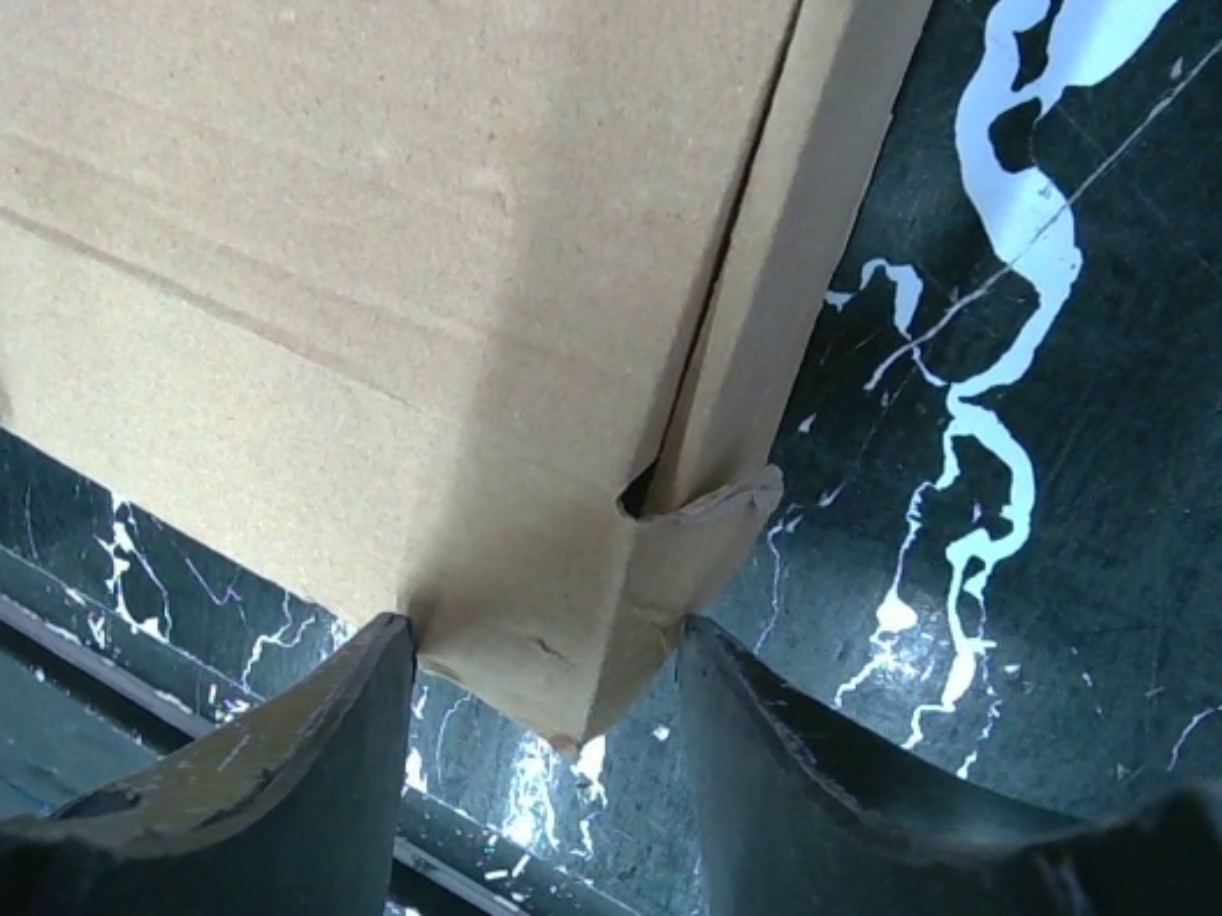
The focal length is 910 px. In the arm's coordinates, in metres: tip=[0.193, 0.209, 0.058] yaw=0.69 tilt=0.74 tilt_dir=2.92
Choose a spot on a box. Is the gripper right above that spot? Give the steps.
Box: at (413, 270)
Spot straight below the gripper: (548, 640)
Error right in the picture ≈ -0.010 m
Error up in the picture ≈ 0.059 m
Picture right, in the arm's axes = (cos(yaw), sin(yaw)) = (cos(0.69), sin(0.69)) = (0.771, 0.637)
Picture up, in the arm's axes = (-sin(yaw), cos(yaw)) = (-0.637, 0.771)
Move = error right · picture right + error up · picture up = -0.010 · (0.771, 0.637) + 0.059 · (-0.637, 0.771) = (-0.045, 0.039) m
New position = tip + move = (0.193, 0.209) + (-0.045, 0.039) = (0.148, 0.248) m
Length of the move = √((-0.045)² + 0.039²) = 0.060 m
Lined up (within 0.02 m)? 0.060 ≥ 0.02, so no
